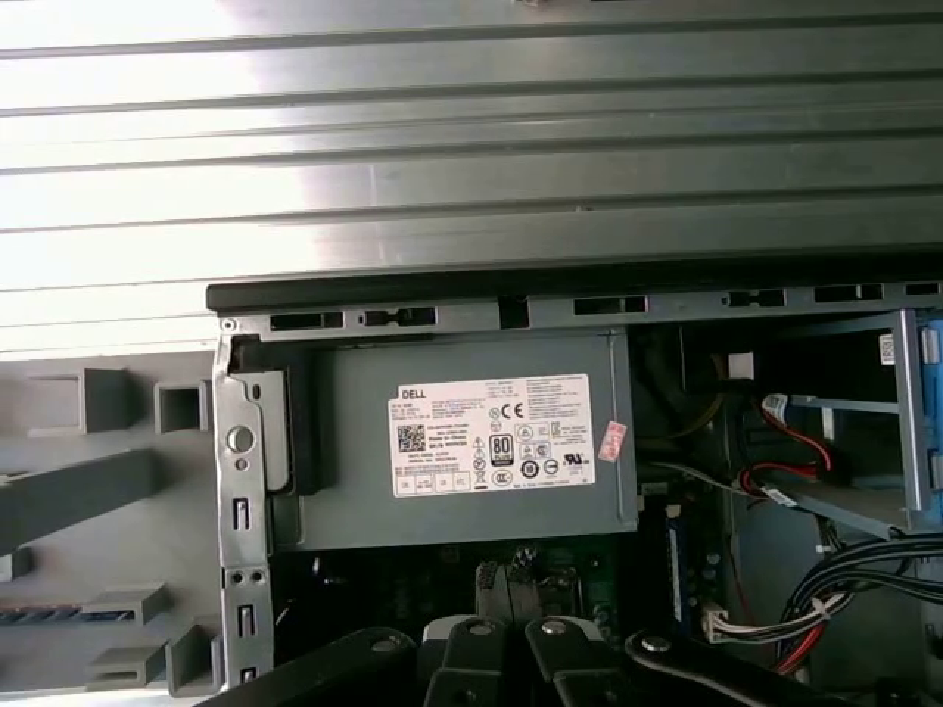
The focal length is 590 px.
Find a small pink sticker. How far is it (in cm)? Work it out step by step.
Location: (612, 435)
Edges: (607, 459), (619, 423)
Size in the image = sqrt((619 - 607)**2 + (459 - 423)**2) = 38 px
Physical size ~ 1.5 cm
Depth = focal length * physical size / size in the image = 590 * 1.5 / 38 = 23.3 cm
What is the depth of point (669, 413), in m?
0.375
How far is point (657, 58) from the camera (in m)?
0.388
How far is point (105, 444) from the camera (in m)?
0.368
